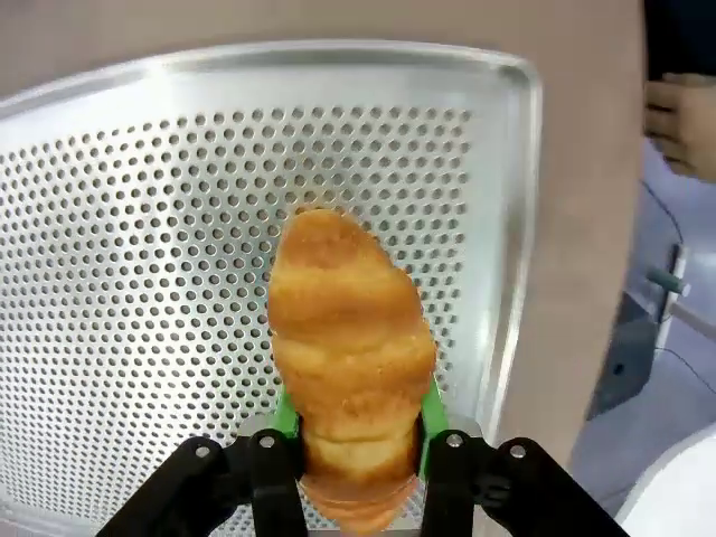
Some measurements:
Q1. distance from camera to the spot at (37, 84)?
A. 22.9cm B. 13.0cm C. 7.4cm D. 40.2cm
A1. B.

Q2. The spot at (227, 199) from the spot at (63, 467), distance?
A. 42.2cm B. 11.7cm C. 22.2cm
A2. C.

Q3. What distance is the spot at (119, 99) from the camera at?
A. 6.4cm B. 14.1cm
A3. B.

Q4. Work out which of the spot at (63, 467) and the spot at (320, 182) is closer to the camera.
A. the spot at (320, 182) B. the spot at (63, 467)
A4. A.

Q5. Where along the depth axis is the spot at (227, 199), counting from the camera?
A. 16.4cm B. 9.2cm
A5. A.

